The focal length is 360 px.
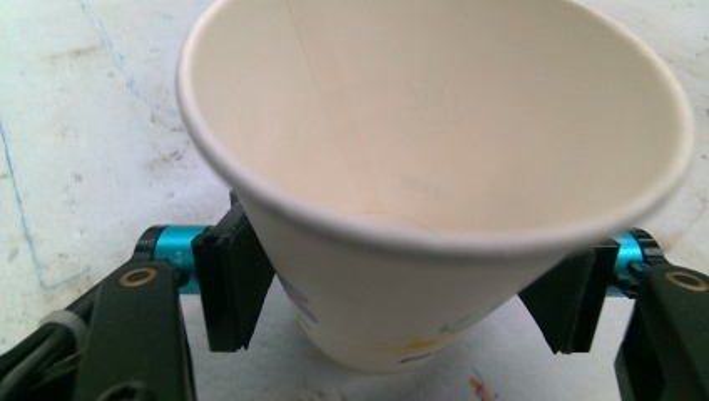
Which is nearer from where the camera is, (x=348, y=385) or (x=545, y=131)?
(x=545, y=131)

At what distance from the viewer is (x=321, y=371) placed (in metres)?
0.10

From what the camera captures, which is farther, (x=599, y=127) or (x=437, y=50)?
(x=437, y=50)

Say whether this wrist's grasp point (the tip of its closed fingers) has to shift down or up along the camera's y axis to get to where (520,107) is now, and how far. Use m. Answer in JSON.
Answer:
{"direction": "up", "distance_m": 0.026}

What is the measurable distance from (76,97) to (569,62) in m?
0.20

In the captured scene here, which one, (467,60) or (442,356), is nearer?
(467,60)

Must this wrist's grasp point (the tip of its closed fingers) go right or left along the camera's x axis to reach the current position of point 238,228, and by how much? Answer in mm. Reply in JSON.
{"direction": "left", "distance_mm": 36}

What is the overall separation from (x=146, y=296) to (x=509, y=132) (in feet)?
0.26

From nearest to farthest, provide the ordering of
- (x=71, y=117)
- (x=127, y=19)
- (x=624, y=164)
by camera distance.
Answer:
1. (x=624, y=164)
2. (x=71, y=117)
3. (x=127, y=19)

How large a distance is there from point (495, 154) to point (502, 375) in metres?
0.06

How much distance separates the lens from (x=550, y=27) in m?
0.07

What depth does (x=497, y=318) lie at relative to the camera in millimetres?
112

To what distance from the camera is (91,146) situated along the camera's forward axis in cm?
14.7

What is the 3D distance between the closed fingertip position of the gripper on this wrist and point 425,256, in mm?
75

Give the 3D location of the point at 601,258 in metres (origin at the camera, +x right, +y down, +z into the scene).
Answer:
(0.048, 0.012, 0.070)

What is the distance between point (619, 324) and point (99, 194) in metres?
0.18

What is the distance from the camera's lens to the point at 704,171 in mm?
155

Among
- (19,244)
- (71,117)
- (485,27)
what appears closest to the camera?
(485,27)

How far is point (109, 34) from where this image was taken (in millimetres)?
199

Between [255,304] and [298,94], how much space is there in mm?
50

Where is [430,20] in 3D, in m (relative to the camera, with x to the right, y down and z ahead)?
(0.017, -0.039, 0.079)

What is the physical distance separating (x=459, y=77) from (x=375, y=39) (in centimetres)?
2.2

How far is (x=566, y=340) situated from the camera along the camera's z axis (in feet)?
0.25

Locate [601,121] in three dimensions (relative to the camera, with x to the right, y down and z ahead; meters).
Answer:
(0.043, -0.013, 0.062)

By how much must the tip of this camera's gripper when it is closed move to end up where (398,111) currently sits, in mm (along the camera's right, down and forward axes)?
(1, -30, -17)

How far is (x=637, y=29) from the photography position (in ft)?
0.75

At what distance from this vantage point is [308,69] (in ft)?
0.26
